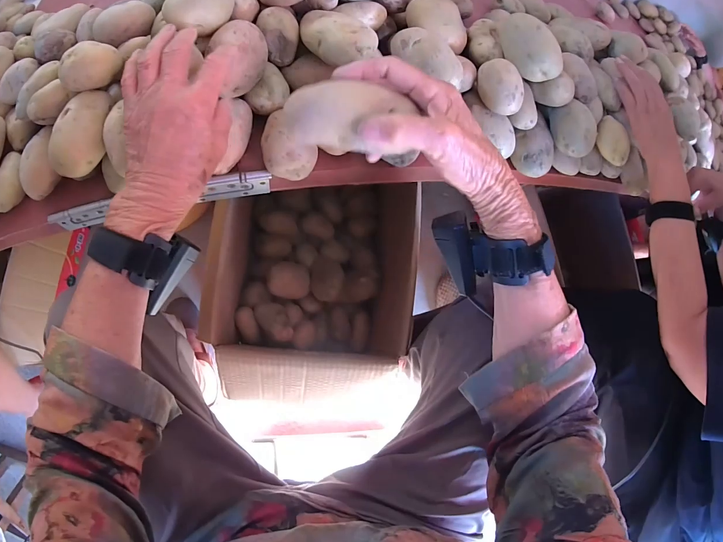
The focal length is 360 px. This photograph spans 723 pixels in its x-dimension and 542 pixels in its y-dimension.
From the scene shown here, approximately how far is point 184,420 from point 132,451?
7.0 centimetres

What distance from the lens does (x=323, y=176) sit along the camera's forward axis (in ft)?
1.19

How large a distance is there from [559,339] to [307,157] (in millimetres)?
259

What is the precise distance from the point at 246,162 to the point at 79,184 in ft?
0.61

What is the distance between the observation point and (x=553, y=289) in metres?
0.25

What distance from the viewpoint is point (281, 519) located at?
27.9 cm

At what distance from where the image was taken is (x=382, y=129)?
0.21m

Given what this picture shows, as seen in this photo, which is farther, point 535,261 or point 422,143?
point 535,261

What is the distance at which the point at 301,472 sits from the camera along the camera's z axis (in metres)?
0.58

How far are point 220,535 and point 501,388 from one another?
0.30 meters

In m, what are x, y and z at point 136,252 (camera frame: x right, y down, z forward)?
(-0.141, -0.015, 0.193)

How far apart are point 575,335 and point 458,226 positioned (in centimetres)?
12.9

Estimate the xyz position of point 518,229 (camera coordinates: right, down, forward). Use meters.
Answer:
(0.112, -0.032, 0.239)

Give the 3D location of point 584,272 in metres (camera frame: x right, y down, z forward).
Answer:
(0.498, -0.011, 0.687)

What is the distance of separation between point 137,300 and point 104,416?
3.31 inches

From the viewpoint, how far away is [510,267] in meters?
0.25

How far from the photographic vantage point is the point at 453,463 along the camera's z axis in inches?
12.42

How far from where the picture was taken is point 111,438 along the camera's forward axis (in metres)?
0.18

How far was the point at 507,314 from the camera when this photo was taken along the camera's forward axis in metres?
0.27
